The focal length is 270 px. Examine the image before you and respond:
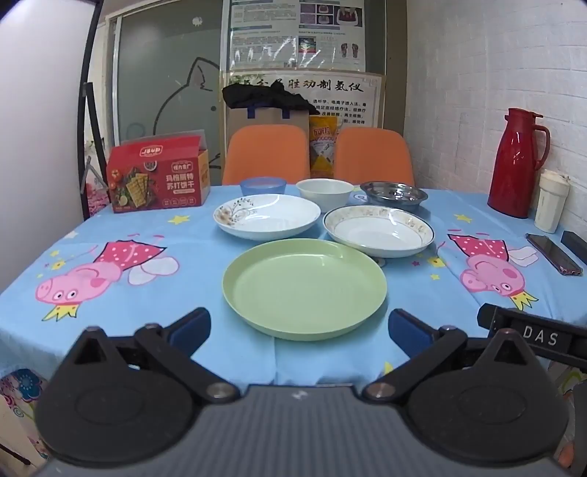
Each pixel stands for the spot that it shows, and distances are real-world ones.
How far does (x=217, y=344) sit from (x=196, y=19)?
5.911ft

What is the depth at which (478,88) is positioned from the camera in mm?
742

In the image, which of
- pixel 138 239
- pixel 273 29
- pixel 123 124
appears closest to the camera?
pixel 138 239

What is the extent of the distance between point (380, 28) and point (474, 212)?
52.79 inches

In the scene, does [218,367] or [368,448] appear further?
[218,367]

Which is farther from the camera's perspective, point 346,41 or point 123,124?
point 123,124

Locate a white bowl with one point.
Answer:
[325, 193]

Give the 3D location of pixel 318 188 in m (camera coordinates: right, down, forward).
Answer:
(0.033, -0.119, 0.579)

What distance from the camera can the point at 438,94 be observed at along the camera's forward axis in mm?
1024

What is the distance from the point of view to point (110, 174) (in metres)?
0.484

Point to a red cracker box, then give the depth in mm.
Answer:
(158, 180), 516 mm

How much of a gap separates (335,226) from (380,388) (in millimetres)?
386

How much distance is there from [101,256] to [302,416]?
44.5cm

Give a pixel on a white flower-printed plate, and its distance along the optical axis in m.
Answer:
[267, 215], 0.504 m

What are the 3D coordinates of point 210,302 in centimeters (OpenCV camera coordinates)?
(-9.9, 6.2, 27.9)

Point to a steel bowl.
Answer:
[394,195]

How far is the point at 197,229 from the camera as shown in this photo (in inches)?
17.72

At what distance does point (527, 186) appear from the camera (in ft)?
1.735

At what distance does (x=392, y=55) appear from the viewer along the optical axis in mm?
1269

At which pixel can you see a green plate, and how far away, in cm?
[305, 288], 30.8 cm

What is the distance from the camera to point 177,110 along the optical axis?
1.412 meters

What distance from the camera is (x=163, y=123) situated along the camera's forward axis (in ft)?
4.720

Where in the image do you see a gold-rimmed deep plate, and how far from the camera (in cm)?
(379, 230), 45.5 cm
